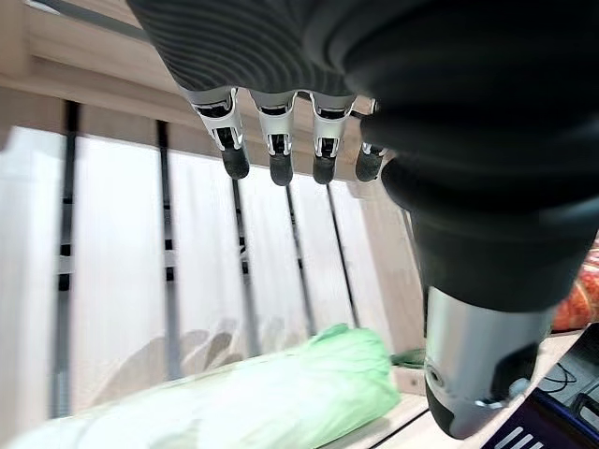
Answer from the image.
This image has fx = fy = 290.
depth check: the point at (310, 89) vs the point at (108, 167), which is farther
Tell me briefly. I'd go with the point at (108, 167).
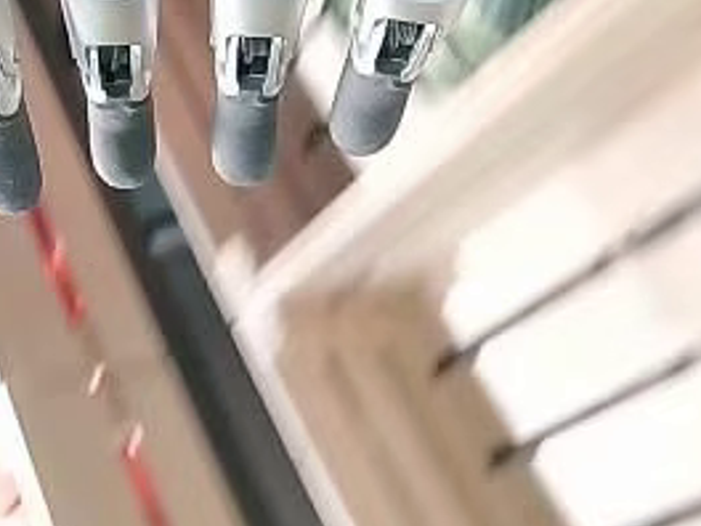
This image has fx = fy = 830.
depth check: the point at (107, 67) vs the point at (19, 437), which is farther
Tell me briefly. I'd go with the point at (19, 437).
